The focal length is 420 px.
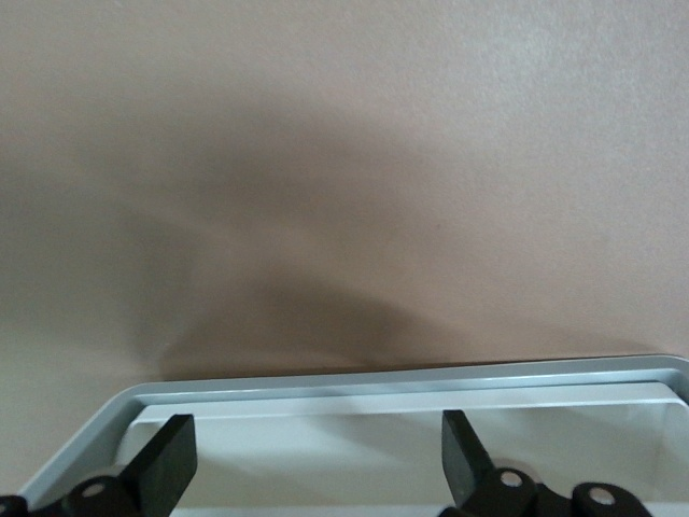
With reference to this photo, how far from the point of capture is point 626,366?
181 mm

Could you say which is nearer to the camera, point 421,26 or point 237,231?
point 421,26

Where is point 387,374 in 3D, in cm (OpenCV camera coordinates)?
(1.9, 5.4, 20.1)

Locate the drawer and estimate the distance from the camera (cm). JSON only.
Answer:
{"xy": [408, 387], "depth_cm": 19.1}

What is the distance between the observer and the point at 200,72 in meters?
0.166

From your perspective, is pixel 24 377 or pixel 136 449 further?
pixel 24 377

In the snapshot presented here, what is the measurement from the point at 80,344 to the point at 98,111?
0.127m

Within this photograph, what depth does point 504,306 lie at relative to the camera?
0.187 meters

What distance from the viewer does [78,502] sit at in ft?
0.324

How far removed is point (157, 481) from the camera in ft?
0.394

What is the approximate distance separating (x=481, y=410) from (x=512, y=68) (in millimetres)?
136

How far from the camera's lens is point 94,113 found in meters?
0.178

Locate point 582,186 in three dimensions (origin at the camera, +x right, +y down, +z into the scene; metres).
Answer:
(0.093, -0.030, 0.164)

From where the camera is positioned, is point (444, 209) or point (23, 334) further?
point (23, 334)

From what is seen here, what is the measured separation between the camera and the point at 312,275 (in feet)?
0.634

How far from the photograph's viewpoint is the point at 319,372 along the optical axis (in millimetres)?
213

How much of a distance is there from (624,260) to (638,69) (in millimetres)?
73

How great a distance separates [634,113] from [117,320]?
25.0 centimetres
